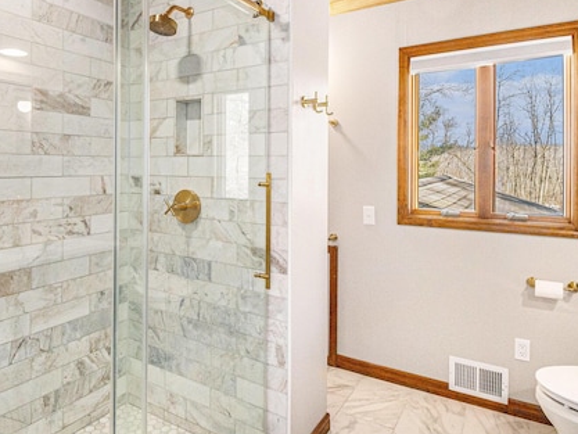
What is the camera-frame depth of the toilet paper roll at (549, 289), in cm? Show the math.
Opposite edges: (534, 287), (565, 291)
Actual size across the line of sight ~ 16.0 cm
Size in the image = sqrt((565 - 534)**2 + (291 - 287)**2) = 31 px
Focal length ~ 430 px
Depth = focal length * actual size / size in the image = 430 * 16.0 / 31 = 221.9 cm
